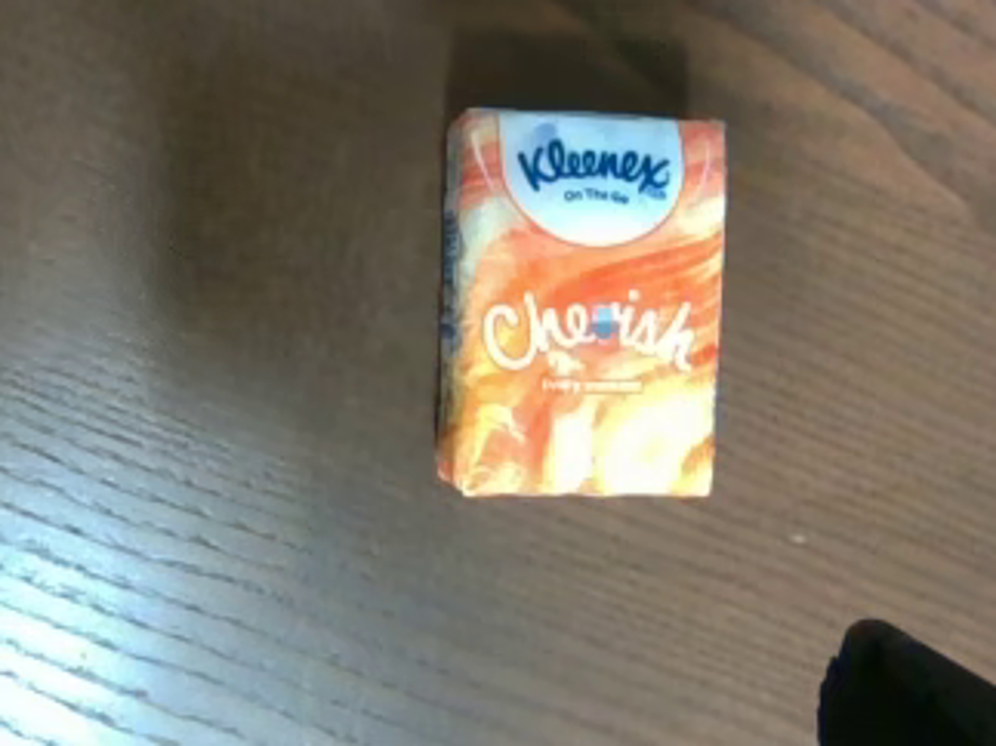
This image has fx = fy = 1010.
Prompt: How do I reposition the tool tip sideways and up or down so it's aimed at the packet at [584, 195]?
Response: 37 mm right, then 10 mm up

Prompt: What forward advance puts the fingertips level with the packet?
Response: 110 mm

